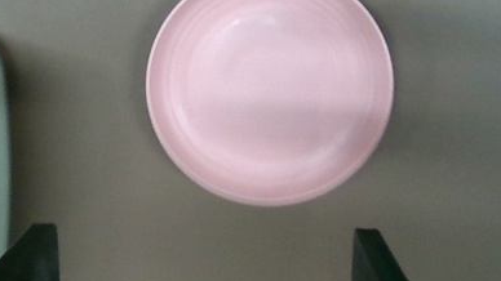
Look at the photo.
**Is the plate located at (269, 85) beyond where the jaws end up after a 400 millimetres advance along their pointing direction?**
no

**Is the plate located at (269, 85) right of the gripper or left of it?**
right

